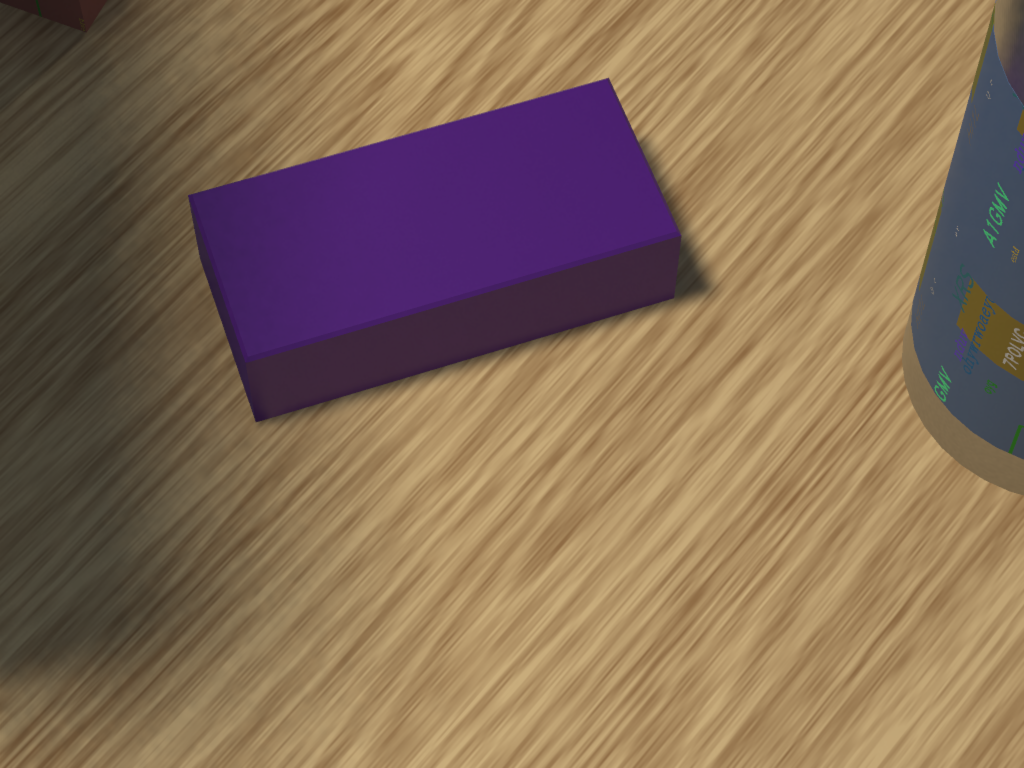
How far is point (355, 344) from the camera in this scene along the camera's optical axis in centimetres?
52.9

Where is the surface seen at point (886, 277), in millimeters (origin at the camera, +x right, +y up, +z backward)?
(86, 24, -564)

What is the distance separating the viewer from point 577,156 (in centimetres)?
54.7

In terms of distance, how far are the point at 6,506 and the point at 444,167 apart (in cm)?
12.1

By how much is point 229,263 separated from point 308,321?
2.3 cm

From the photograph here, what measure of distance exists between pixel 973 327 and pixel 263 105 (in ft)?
0.606

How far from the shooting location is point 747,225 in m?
0.571

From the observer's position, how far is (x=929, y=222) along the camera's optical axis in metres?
0.572

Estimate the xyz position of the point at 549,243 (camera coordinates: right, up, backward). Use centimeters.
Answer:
(0.8, 3.1, -53.5)

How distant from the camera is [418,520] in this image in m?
0.532

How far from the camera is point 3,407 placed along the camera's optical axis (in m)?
0.545

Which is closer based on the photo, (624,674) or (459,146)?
(624,674)

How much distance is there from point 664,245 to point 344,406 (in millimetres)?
79

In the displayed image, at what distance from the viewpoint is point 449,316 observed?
1.749 feet

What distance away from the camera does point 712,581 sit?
52.5 cm

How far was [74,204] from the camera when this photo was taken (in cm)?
57.3

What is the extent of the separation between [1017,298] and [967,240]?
1.6cm

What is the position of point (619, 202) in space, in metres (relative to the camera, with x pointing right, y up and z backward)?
(0.024, 0.040, -0.541)

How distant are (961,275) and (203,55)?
20.1cm
